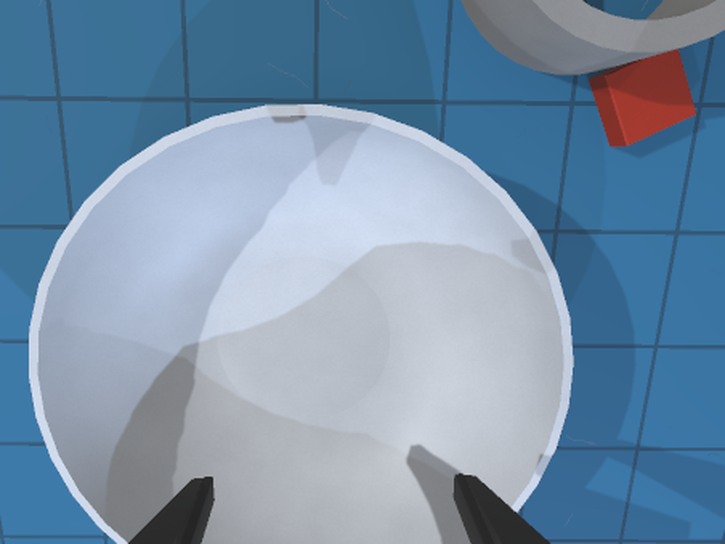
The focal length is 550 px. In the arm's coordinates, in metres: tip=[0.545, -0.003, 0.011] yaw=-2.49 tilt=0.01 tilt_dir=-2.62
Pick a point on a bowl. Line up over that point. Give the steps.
Bowl: pixel (300, 350)
Going straight down, the gripper lands at: (326, 366)
Gap right in the image: about -0.010 m
Gap up in the image: about 0.006 m
Image right, in the arm's axes = (cos(yaw), sin(yaw)) = (cos(-2.49), sin(-2.49)) = (-0.795, -0.606)
Image up, in the arm's axes = (-sin(yaw), cos(yaw)) = (0.606, -0.795)
Move = gap right * image right + gap up * image up = -0.010 * (-0.795, -0.606) + 0.006 * (0.606, -0.795) = (0.012, 0.001) m
New position = tip + move = (0.545, -0.003) + (0.012, 0.001) = (0.557, -0.002) m
Length of the move = sqrt(0.012^2 + 0.001^2) = 0.012 m
Lined up already (within 0.02 m)? 0.012 < 0.02, so yes
